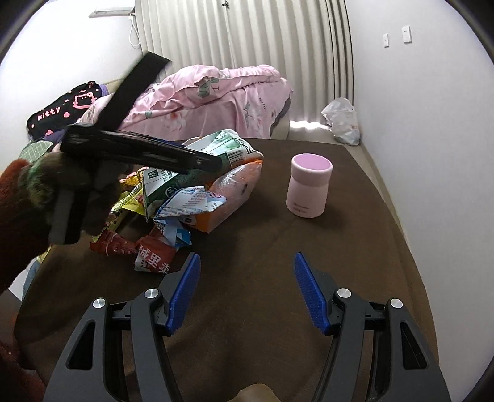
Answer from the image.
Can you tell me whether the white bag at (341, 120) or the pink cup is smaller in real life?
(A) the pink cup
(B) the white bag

A

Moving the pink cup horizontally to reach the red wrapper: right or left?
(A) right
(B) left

B

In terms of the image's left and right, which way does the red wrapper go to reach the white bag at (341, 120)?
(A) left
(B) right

B

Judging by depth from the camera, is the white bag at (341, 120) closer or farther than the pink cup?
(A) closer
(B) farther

B

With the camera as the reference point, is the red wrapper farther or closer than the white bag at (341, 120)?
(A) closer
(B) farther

A

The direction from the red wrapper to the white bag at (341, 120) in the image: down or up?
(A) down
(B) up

B

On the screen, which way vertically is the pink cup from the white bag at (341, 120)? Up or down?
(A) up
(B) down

B

